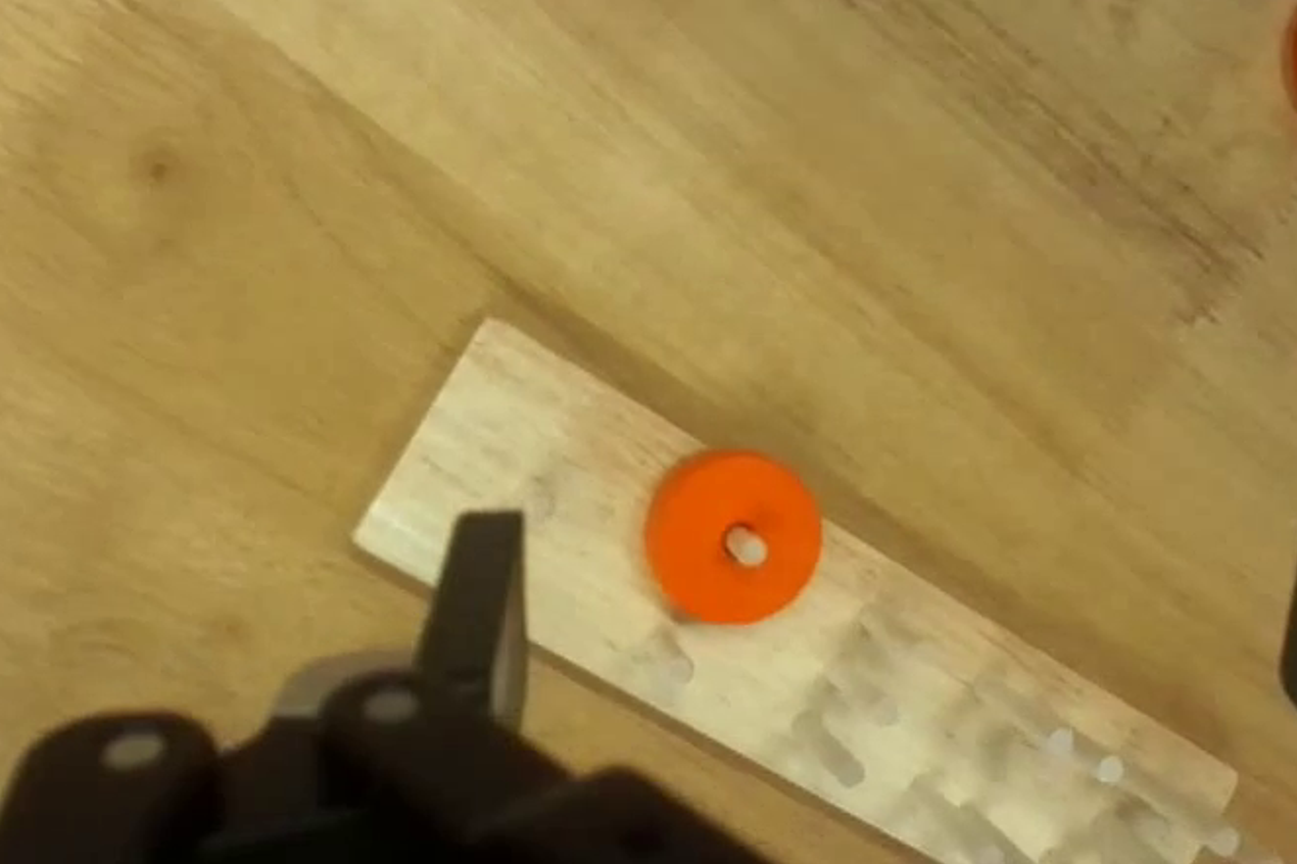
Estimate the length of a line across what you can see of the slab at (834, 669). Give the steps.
Real span ≈ 5.4 cm
Endpoints: (771, 775), (898, 563)
Span in the image = √((898 − 771)² + (775 − 563)²) = 247 px
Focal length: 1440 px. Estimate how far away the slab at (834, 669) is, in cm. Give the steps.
Depth = focal length × real span ÷ span in the image = 1440 × 5.4 ÷ 247 = 31.5 cm
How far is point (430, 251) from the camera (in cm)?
28.9
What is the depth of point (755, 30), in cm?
29.8
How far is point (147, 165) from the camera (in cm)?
27.4
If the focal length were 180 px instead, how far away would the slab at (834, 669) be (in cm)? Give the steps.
Depth = focal length × real span ÷ span in the image = 180 × 5.4 ÷ 247 = 3.9 cm
